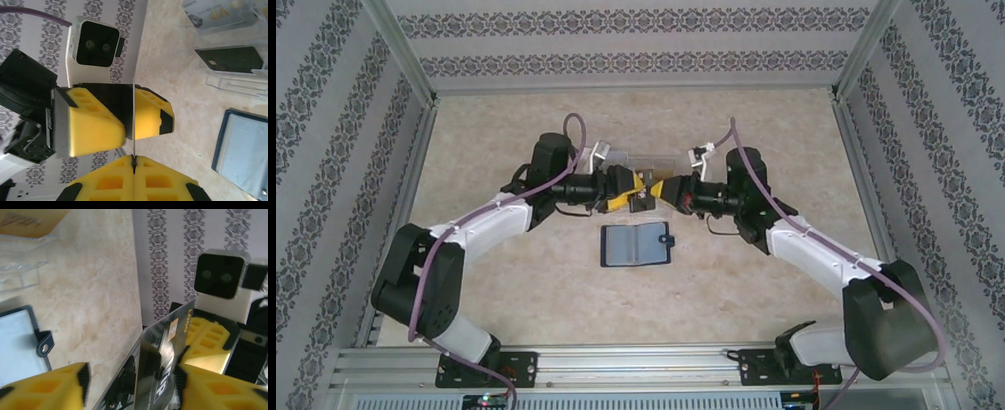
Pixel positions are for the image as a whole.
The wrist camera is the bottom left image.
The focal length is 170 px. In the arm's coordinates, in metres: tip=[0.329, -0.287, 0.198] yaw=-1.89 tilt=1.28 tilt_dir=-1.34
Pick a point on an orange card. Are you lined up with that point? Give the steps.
Orange card: at (29, 219)
Going straight down, the gripper lands at: (132, 371)
Offset right in the picture ≈ 0.007 m, after correcting for the viewing angle (in raw pixels, the point is left of the landing spot)
Offset up in the picture ≈ 0.116 m
Picture right, in the arm's axes = (cos(yaw), sin(yaw)) = (cos(-1.89), sin(-1.89)) = (-0.314, -0.949)
Picture up, in the arm's axes = (-sin(yaw), cos(yaw)) = (0.949, -0.314)
Move = offset right × picture right + offset up × picture up = 0.007 × (-0.314, -0.949) + 0.116 × (0.949, -0.314) = (0.108, -0.043) m
New position = tip + move = (0.329, -0.287) + (0.108, -0.043) = (0.437, -0.330) m
Distance to move = √(0.108² + (-0.043)²) = 0.116 m
Lined up (within 0.02 m)? 0.116 ≥ 0.02, so no
